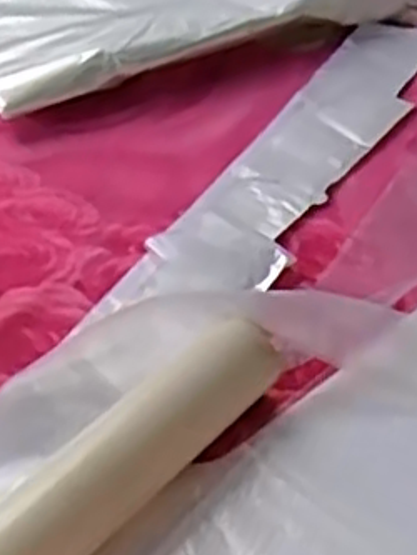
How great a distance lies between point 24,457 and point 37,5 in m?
0.398

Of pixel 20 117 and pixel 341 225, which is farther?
pixel 20 117

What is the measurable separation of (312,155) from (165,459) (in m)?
0.243

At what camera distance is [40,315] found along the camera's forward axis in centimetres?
49.2

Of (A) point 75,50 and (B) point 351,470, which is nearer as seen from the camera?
(B) point 351,470

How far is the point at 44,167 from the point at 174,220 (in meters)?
0.091

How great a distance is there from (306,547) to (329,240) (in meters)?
0.191

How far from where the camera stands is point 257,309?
1.519 feet

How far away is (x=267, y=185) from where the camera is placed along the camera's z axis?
0.570m

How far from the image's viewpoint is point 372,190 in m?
0.565

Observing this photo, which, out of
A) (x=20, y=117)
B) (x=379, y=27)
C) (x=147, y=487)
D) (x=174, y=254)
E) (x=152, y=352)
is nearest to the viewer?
(x=147, y=487)

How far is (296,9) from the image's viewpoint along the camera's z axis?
650 millimetres

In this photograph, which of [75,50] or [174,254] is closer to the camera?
[174,254]

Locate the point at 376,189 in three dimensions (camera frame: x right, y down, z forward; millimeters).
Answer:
(95, -50, 566)

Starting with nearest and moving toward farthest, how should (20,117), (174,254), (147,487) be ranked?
1. (147,487)
2. (174,254)
3. (20,117)

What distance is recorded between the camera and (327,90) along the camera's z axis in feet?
2.093

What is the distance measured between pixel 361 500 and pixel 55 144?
0.294 m

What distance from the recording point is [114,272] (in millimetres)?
518

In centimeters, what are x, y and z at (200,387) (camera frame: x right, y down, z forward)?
(-0.4, 4.8, 43.2)

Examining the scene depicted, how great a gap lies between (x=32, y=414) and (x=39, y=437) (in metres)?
0.011

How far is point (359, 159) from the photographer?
58.7cm

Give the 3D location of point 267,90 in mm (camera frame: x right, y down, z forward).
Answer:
(38, -121, 635)

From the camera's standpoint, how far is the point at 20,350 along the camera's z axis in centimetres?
47.6
